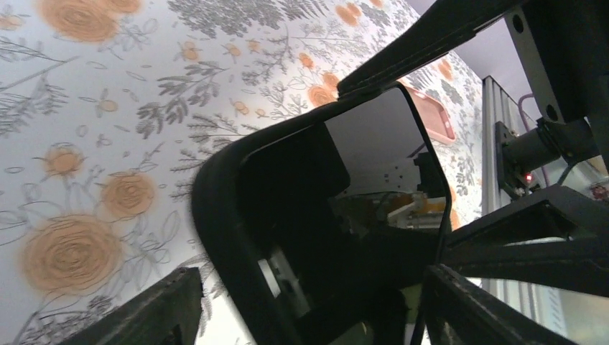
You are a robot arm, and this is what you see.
Operator: Could you tell me the side and height adjustment to line the gripper up with the black phone case @ <215, 208>?
Robot: 19 mm to the left and 40 mm up.
